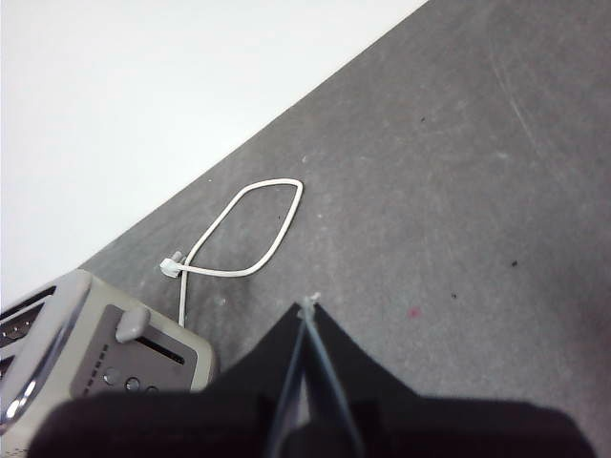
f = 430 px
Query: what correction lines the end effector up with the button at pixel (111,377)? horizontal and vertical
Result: 16.3 centimeters left; 16.7 centimeters down
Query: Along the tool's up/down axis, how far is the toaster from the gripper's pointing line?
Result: 13.3 centimeters down
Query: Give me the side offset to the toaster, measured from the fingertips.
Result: 18.4 centimeters left
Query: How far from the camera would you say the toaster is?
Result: 34.2 centimeters
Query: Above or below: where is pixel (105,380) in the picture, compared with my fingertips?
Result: below
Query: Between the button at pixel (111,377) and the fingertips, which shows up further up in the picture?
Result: the fingertips
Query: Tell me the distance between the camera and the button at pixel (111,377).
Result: 35.0 centimeters
